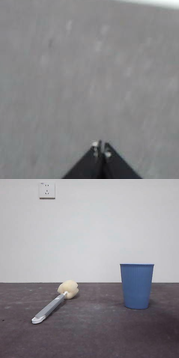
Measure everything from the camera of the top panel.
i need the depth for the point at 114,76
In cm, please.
Around 47.8cm

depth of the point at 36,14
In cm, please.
Around 62.1cm

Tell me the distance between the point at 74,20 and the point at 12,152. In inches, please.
Around 14.2in

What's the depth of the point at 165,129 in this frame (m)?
Around 0.394m

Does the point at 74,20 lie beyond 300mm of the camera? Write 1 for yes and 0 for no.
1

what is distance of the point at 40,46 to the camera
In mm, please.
Around 519mm

